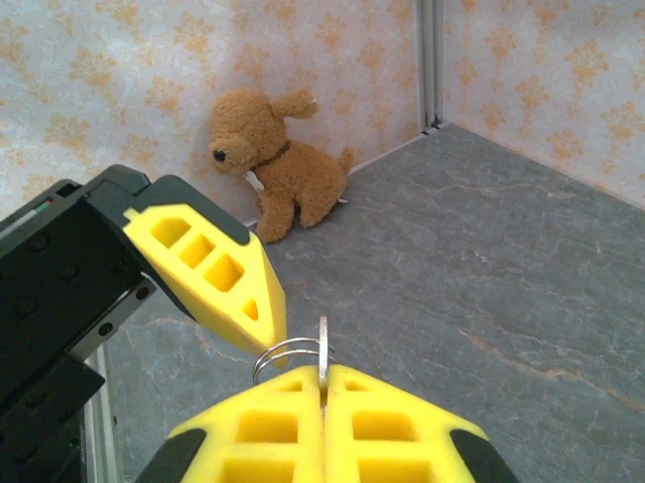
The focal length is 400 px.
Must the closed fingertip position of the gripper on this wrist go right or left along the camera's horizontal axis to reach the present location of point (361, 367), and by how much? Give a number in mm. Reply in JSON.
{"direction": "right", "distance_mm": 38}

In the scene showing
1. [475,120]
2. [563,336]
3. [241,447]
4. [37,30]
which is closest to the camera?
[241,447]

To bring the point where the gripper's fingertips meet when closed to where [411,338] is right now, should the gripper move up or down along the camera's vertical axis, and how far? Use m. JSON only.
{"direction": "down", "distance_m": 0.080}

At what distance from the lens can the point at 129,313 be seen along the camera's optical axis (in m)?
0.167

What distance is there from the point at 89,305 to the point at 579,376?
1.409 ft

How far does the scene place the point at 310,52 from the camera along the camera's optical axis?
25.45 inches

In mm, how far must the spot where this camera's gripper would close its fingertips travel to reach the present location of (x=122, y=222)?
81

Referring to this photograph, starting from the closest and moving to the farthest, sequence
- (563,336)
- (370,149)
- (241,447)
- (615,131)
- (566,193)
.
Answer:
(241,447) → (563,336) → (615,131) → (566,193) → (370,149)

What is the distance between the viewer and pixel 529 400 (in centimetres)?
37.9

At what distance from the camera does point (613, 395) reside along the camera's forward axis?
1.204ft

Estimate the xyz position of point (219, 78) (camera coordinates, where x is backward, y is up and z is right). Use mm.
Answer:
(-600, 244, -164)

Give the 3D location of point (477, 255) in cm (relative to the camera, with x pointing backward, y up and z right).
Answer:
(-52.2, -2.2, 20.0)

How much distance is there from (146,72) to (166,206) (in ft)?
1.695

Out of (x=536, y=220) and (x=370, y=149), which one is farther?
(x=370, y=149)

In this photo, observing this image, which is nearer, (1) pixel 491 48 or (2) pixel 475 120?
(1) pixel 491 48

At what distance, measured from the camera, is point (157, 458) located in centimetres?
5.8

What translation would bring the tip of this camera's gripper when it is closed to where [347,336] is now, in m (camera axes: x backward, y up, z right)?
(-0.379, -0.083, 0.024)

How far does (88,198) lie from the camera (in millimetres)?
128

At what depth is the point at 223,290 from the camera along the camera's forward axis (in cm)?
12.2

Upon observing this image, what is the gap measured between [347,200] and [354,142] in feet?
0.613

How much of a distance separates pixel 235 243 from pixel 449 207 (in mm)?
524

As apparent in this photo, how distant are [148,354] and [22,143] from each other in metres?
0.330

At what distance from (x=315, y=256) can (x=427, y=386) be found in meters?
0.247

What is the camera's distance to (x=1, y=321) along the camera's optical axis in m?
0.121

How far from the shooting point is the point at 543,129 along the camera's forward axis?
2.019ft

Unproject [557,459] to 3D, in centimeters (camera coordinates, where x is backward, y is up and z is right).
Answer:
(-34.0, -19.3, 20.1)

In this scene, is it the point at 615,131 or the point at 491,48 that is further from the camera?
the point at 491,48
